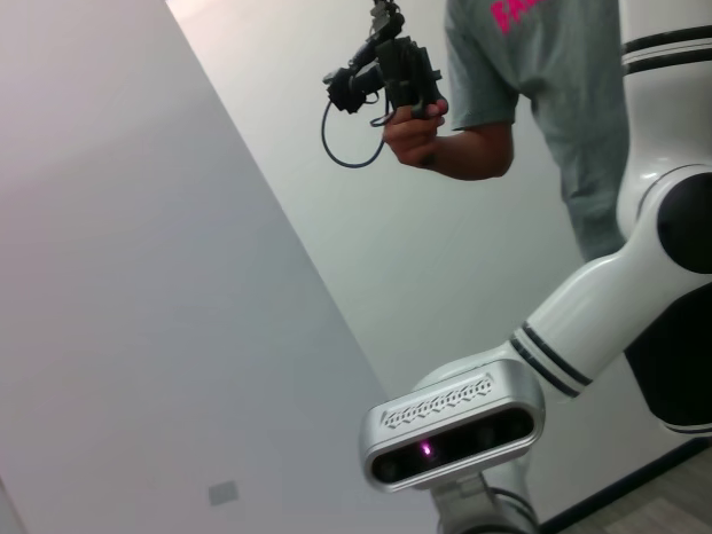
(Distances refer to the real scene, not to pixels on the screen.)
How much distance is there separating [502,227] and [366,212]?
0.426 metres

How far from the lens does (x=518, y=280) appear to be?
2164 millimetres

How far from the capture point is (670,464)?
8.225 ft

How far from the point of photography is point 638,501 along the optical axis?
2436 mm

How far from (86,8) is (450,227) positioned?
1.503 meters

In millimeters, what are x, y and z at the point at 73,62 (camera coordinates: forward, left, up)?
(790, 317, 231)

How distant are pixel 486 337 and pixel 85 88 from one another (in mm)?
1581

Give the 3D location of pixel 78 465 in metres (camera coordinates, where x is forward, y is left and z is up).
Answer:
(0.742, 0.293, -0.211)

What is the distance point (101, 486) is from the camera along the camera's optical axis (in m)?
0.741

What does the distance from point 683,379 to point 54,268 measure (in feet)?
3.044

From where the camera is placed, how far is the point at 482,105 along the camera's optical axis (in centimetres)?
112.8

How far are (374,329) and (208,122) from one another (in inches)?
55.11

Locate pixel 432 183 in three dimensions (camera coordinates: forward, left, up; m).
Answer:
(2.177, -0.239, 0.259)

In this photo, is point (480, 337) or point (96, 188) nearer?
point (96, 188)

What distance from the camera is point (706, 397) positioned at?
1101mm

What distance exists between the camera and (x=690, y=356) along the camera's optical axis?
3.573 ft

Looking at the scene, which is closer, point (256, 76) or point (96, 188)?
point (96, 188)

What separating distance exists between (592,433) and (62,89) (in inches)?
82.06

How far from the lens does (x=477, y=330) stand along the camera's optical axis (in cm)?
214.2

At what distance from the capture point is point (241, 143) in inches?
31.31

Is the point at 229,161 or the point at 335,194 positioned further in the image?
the point at 335,194
